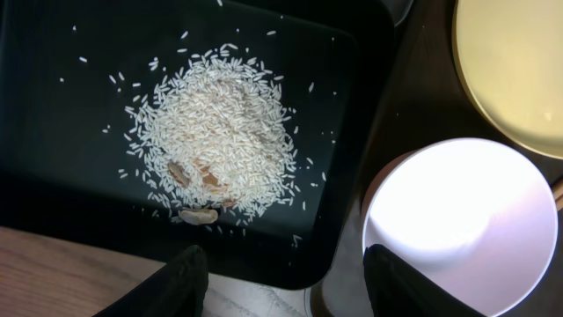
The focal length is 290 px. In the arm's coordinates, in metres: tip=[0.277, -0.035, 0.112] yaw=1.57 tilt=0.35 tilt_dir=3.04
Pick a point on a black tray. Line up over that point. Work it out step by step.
Black tray: at (69, 199)
Where the gripper would land: (276, 186)
Offset right in the picture ≈ -0.156 m
Offset up in the picture ≈ -0.011 m
Picture right, in the arm's axes = (cos(yaw), sin(yaw)) = (cos(1.57), sin(1.57)) = (0.001, 1.000)
Picture up, in the arm's axes = (-sin(yaw), cos(yaw)) = (-1.000, 0.001)
Move = offset right · picture right + offset up · picture up = -0.156 · (0.001, 1.000) + (-0.011) · (-1.000, 0.001) = (0.011, -0.156) m
New position = tip + move = (0.277, -0.035) + (0.011, -0.156) = (0.288, -0.191) m
Distance to move = √(0.011² + (-0.156)²) = 0.156 m
Lined up before the move (within 0.02 m)? 0.156 ≥ 0.02, so no
